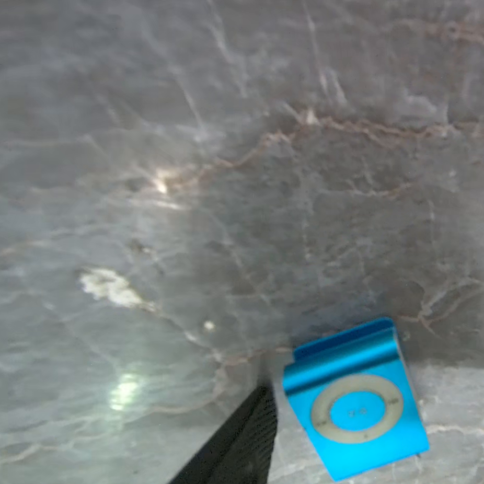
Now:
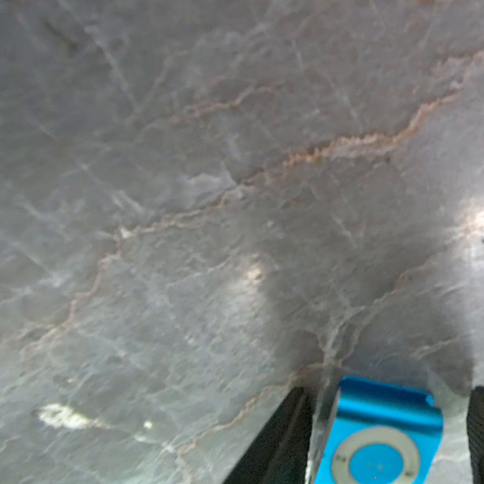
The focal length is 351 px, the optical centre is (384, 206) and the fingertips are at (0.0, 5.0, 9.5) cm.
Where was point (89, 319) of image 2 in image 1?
[213, 192]
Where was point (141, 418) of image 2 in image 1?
[205, 316]
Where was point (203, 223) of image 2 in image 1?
[394, 145]
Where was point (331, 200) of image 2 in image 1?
out of view
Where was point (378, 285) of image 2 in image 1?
out of view
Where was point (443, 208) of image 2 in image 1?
out of view
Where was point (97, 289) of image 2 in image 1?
[243, 163]
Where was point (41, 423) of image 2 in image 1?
[79, 286]
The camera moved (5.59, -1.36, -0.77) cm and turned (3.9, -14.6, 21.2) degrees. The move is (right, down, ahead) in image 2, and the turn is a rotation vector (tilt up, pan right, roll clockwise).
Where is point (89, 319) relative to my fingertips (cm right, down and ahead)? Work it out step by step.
Match in image 1: (213, 192)
Lens distortion: small
Corrected for the turn = (213, 192) rotated by (-3.9, 14.6, -21.2) degrees = (321, 258)
Shift in x = 321 − 89 = 232 px
Pixels from centre = 321 − 384 = -63 px
Depth = (focal length × move right − pixels from centre × move ahead) ÷ shift = (351 × 5.59 − (-63) × (-0.77)) ÷ 232 = (1962.09 − 48.51) ÷ 232 = 1913.58 ÷ 232 = 8.2 cm
Right of the camera ≈ -7.0 cm
Down from the camera ≈ 2.5 cm
Offset = (right, down, depth) − fingertips = (-7.0, 2.5, 8.2) − (0.0, 5.0, 9.5) = (-7.0, -2.5, -1.3) cm
Between the fingers? no
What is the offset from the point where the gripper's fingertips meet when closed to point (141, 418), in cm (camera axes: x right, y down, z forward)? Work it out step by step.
Match in image 1: (205, 316)
Lens distortion: small
Corrected for the turn = (205, 316) rotated by (-3.9, 14.6, -21.2) degrees = (353, 372)
Shift in x = 353 − 141 = 212 px
Pixels from centre = 353 − 384 = -31 px
Depth = (focal length × move right − pixels from centre × move ahead) ÷ shift = (351 × 5.59 − (-31) × (-0.77)) ÷ 212 = (1962.09 − 23.87) ÷ 212 = 1938.22 ÷ 212 = 9.1 cm
Right of the camera ≈ -6.4 cm
Down from the camera ≈ 5.2 cm
Offset = (right, down, depth) − fingertips = (-6.4, 5.2, 9.1) − (0.0, 5.0, 9.5) = (-6.4, 0.2, -0.4) cm
Between the fingers? no
